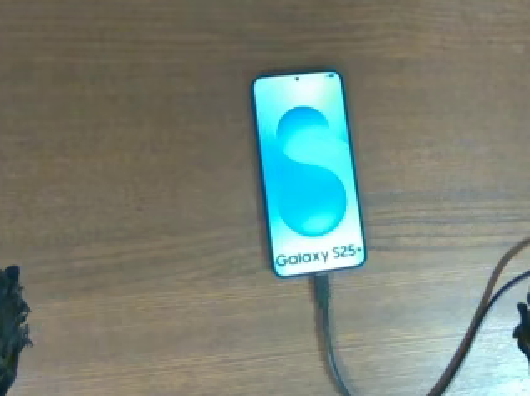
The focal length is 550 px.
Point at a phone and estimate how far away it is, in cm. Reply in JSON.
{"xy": [313, 219], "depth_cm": 42.7}
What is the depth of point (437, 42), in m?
0.479
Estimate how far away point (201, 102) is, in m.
0.434
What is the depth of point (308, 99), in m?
0.440
